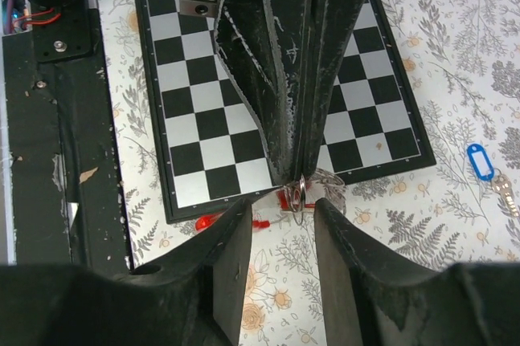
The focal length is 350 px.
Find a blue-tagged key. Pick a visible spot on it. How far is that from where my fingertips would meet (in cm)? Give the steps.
Where the fingertips would meet: at (282, 205), depth ≈ 14.9 cm
Blue-tagged key: at (483, 168), depth ≈ 42.8 cm
Forward = object depth − fingertip depth = 42.8 − 14.9 = 27.9 cm
Right of the fingertips ≈ 24.7 cm
Down from the fingertips ≈ -1.1 cm
Distance = √(forward² + right² + down²) = √(27.9² + 24.7² + (-1.1)²) = 37.3 cm
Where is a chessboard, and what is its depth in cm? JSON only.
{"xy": [374, 144], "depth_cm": 41.1}
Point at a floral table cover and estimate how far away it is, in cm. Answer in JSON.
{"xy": [507, 32], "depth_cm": 48.0}
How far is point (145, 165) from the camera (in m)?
0.415
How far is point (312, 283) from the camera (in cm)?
39.1
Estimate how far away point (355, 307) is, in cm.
6.2
